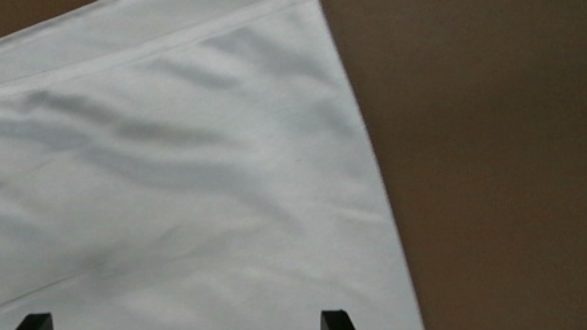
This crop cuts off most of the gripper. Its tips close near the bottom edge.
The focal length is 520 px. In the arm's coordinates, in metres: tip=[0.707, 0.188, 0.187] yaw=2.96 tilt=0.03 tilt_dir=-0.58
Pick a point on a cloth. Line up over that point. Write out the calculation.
Cloth: at (171, 193)
Spot straight below the gripper: (212, 195)
Gap right in the picture ≈ -0.028 m
Gap up in the picture ≈ 0.002 m
Picture right, in the arm's axes = (cos(yaw), sin(yaw)) = (cos(2.96), sin(2.96)) = (-0.984, 0.181)
Picture up, in the arm's axes = (-sin(yaw), cos(yaw)) = (-0.181, -0.984)
Move = gap right * picture right + gap up * picture up = -0.028 * (-0.984, 0.181) + 0.002 * (-0.181, -0.984) = (0.027, -0.007) m
Target = tip + move = (0.707, 0.188) + (0.027, -0.007) = (0.734, 0.181) m
Length of the move = sqrt(0.027^2 + (-0.007)^2) = 0.028 m
Lined up before the move (within 0.02 m)? 0.028 >= 0.02, so no
